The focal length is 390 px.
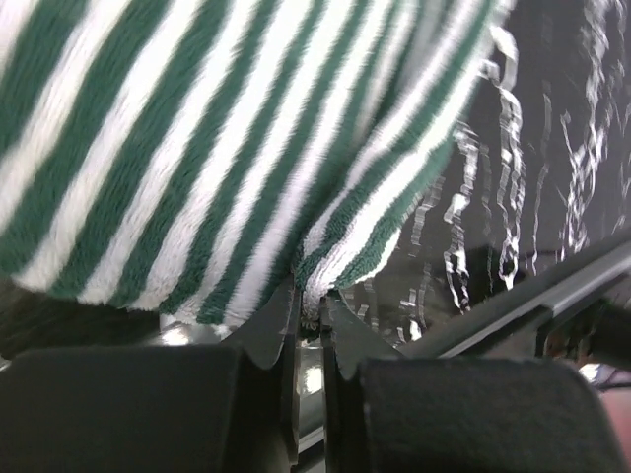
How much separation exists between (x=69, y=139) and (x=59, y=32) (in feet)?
0.10

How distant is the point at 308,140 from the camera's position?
0.16 m

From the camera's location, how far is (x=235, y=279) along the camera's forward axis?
15.4 cm

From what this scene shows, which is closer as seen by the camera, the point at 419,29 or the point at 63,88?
the point at 63,88

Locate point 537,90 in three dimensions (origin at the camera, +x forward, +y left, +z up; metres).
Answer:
(0.267, -0.155, 0.105)

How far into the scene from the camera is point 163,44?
0.13m

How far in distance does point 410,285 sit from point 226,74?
0.496 ft

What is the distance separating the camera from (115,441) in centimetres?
2.9

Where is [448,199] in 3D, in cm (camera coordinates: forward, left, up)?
(23.2, -7.9, 2.5)

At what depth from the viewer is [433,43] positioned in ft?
0.58

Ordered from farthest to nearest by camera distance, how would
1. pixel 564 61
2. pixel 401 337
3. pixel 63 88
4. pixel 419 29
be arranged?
pixel 564 61, pixel 401 337, pixel 419 29, pixel 63 88

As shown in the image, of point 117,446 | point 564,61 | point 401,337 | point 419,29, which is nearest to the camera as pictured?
point 117,446

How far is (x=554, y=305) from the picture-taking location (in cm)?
34.3

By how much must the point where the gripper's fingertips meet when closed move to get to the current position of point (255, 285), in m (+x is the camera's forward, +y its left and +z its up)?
(0.008, 0.023, 0.001)

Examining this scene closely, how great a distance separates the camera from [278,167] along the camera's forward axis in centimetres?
15.8

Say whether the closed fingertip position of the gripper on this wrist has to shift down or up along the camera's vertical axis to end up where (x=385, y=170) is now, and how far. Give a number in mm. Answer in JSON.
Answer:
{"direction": "up", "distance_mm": 49}

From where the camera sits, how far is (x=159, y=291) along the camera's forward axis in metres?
0.14

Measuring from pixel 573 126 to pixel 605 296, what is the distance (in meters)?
0.20

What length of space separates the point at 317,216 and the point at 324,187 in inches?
0.54

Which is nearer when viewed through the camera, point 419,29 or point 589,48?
point 419,29

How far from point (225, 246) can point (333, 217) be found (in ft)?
0.15

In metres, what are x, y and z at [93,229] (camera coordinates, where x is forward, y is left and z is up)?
(0.128, 0.075, 0.004)

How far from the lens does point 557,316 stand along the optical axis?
34.5 cm

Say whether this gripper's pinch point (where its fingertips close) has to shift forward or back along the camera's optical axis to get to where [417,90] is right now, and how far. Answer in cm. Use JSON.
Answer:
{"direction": "forward", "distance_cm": 2.3}

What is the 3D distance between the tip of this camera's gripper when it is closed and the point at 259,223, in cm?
3.4

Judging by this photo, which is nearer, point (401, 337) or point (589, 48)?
point (401, 337)

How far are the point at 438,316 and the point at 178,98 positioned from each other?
0.650 feet
